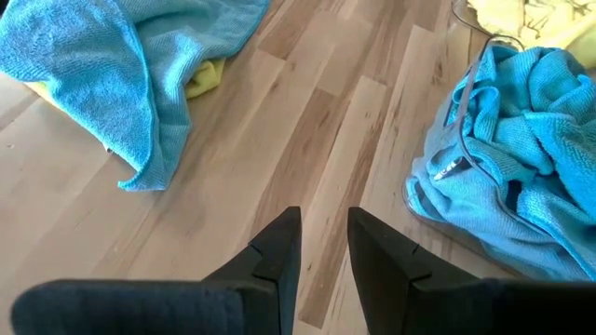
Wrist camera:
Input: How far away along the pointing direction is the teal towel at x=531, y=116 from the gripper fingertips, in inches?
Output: 5 in
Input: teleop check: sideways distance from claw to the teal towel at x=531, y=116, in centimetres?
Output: Right by 16 cm
